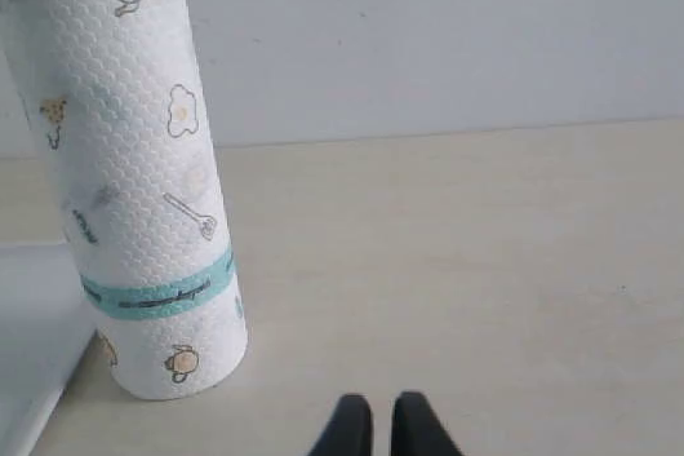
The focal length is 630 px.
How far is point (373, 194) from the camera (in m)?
0.575
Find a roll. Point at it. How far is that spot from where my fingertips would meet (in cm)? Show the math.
Where the fingertips would meet: pixel (383, 437), depth ≈ 12.0 cm
Roll: pixel (138, 193), depth ≈ 30.3 cm
Ahead = object depth − fingertip depth = 30.3 − 12.0 = 18.3 cm
Right of the fingertips ≈ -11.7 cm
Down from the fingertips ≈ -6.8 cm
Distance = √(ahead² + right² + down²) = √(18.3² + (-11.7)² + (-6.8)²) = 22.8 cm
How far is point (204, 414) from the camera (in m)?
0.364
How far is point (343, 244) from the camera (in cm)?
50.7
